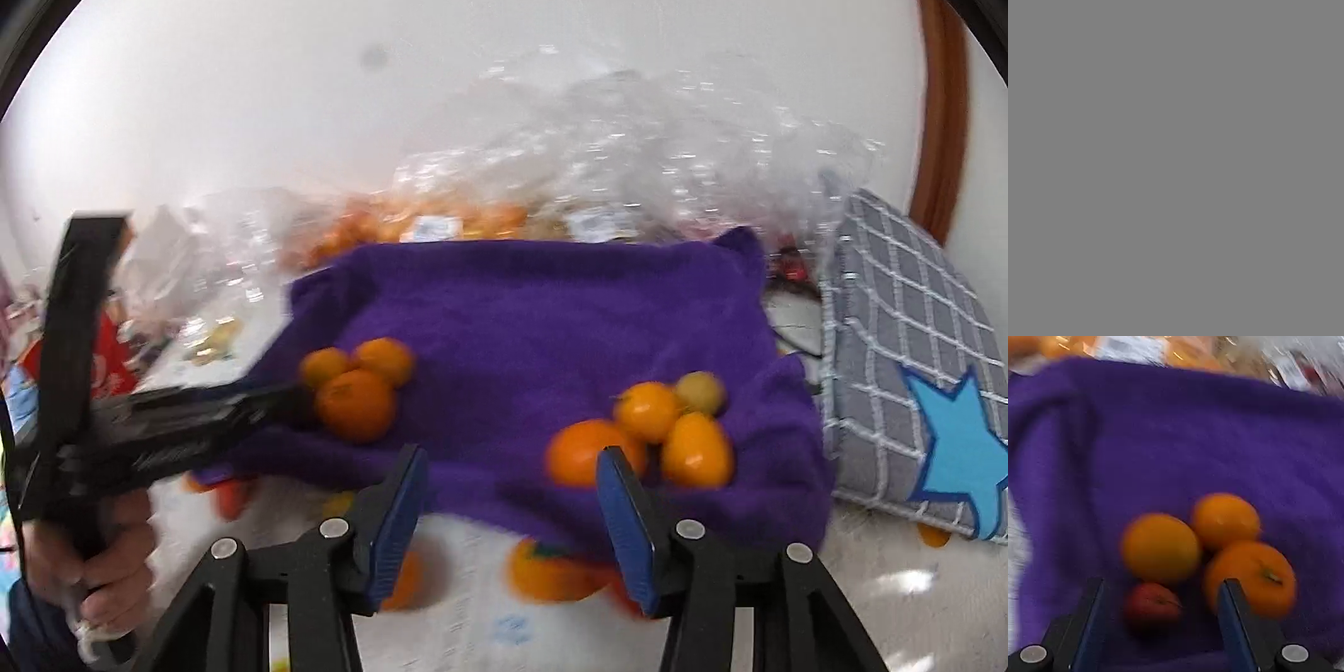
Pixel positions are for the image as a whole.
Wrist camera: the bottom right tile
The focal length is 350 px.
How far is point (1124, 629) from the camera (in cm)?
13.8
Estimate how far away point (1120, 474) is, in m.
0.208
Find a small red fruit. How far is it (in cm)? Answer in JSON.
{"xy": [1150, 608], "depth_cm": 13.8}
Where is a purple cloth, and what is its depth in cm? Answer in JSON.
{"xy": [1225, 445], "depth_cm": 25.2}
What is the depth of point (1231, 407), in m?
0.270
